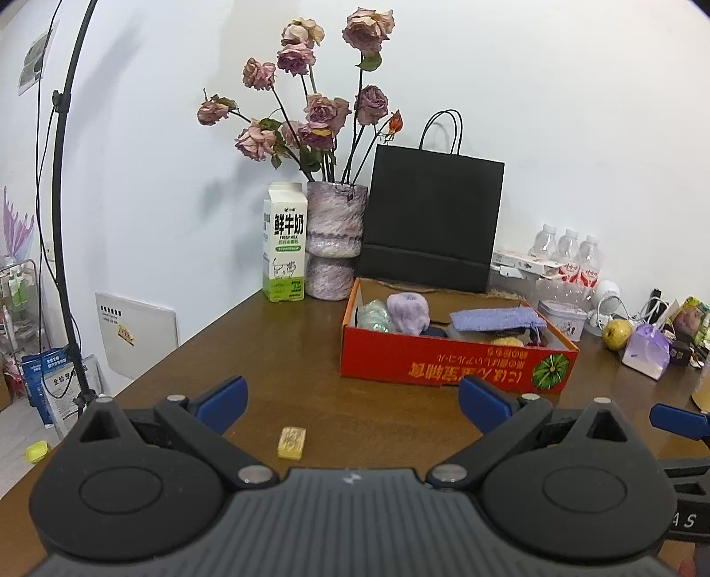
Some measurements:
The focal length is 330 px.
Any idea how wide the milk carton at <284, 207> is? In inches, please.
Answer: 3.2
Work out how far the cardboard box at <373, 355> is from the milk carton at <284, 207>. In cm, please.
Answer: 34.9
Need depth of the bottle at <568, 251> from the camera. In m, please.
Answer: 0.653
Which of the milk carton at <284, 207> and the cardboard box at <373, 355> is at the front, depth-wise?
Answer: cardboard box
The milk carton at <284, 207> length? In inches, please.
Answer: 9.3
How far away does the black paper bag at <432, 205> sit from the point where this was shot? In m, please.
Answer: 0.601
